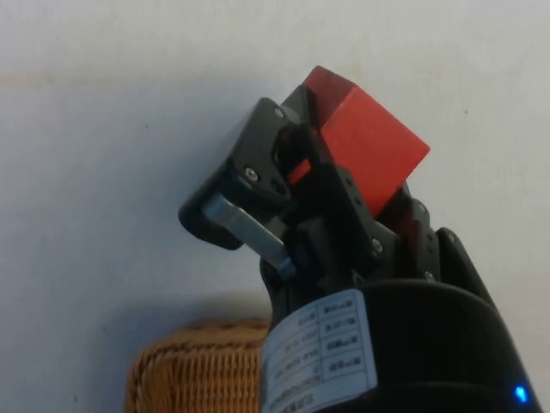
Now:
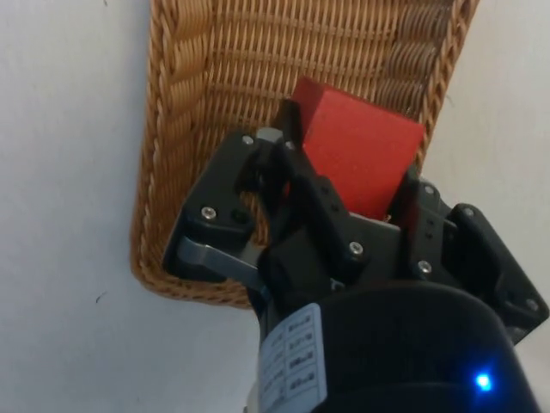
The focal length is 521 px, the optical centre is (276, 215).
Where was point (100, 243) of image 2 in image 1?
out of view
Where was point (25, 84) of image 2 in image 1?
out of view
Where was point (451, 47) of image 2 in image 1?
out of view
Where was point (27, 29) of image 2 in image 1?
out of view
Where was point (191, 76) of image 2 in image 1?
out of view
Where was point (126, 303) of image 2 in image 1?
out of view
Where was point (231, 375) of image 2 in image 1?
out of view
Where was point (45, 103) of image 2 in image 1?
out of view
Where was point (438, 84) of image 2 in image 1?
out of view
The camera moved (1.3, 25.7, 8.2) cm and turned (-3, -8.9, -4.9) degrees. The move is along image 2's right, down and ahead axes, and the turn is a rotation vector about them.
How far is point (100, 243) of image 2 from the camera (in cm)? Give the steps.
Match in image 1: out of view, so can't triangulate
Depth by eye: about 43.8 cm
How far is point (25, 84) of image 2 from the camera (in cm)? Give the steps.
Match in image 1: out of view, so can't triangulate
Depth by eye: about 37.7 cm
